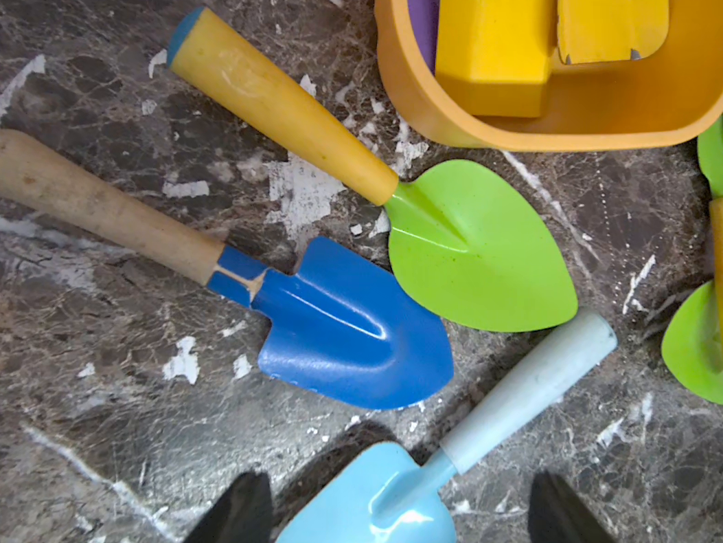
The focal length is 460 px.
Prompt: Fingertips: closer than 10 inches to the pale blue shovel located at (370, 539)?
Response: Yes

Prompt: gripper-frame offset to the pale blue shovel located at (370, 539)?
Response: Left 0.6 inches, down 5.2 inches and forward 2.9 inches

